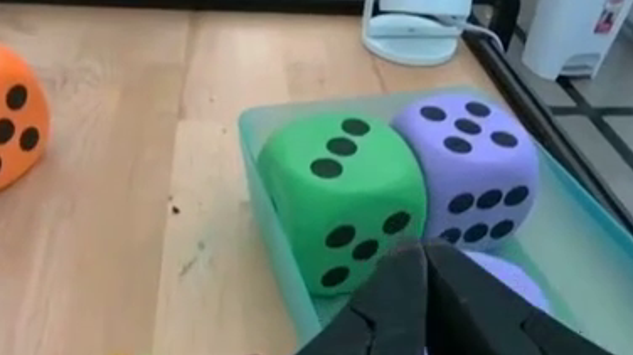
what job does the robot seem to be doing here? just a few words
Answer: sorting dice into a tray
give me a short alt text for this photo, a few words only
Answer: gripper over colourful dice in a teal tray
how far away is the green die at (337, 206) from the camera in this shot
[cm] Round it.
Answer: 28cm.
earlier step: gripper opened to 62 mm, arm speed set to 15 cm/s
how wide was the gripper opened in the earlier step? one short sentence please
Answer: the gripper was opened to 62 mm.
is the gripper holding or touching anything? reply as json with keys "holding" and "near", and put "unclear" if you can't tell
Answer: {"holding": "unclear", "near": "purple object"}
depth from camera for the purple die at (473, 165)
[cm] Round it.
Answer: Approximately 31cm.
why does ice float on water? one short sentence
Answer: ice floats because it's less dense than liquid water.
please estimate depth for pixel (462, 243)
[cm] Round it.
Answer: Approximately 34cm.
